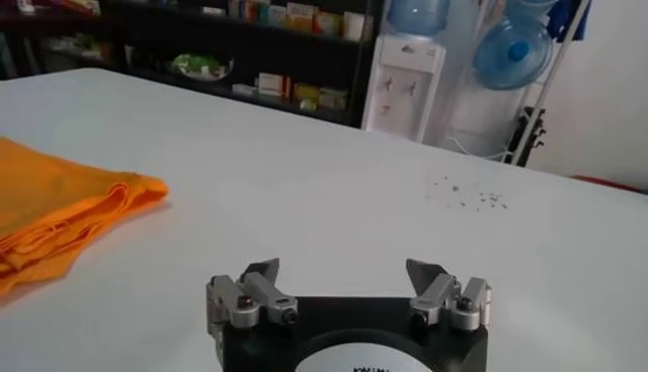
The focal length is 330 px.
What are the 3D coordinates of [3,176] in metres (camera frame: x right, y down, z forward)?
(-0.344, -0.011, 0.349)

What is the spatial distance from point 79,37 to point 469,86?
257.2 centimetres

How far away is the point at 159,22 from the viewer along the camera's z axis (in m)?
2.049

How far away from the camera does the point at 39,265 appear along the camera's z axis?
0.273 meters

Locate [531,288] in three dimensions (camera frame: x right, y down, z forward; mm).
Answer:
(203, 101, 329)

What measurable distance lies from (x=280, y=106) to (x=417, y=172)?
1.395 meters

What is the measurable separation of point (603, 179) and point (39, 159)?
2.286 metres

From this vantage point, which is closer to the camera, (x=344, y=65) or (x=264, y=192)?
(x=264, y=192)

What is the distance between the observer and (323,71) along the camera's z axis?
73.90 inches

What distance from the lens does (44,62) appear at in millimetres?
2243

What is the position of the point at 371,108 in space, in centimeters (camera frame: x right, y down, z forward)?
(20.4, -37.0, 155.9)

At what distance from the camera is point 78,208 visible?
1.016ft

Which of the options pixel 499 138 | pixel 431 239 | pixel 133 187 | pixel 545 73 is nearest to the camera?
pixel 133 187

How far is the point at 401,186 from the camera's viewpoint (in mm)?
477

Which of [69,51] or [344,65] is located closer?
[344,65]

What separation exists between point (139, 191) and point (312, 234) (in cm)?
18.9

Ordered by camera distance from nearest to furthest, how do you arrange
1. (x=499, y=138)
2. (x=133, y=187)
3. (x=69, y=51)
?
(x=133, y=187)
(x=499, y=138)
(x=69, y=51)

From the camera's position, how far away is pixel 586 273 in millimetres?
359

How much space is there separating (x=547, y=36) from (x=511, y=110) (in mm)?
485

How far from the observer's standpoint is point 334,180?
46.8cm

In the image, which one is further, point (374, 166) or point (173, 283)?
point (374, 166)

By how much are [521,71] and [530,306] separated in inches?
48.58

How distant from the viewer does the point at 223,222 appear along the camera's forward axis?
1.180 feet
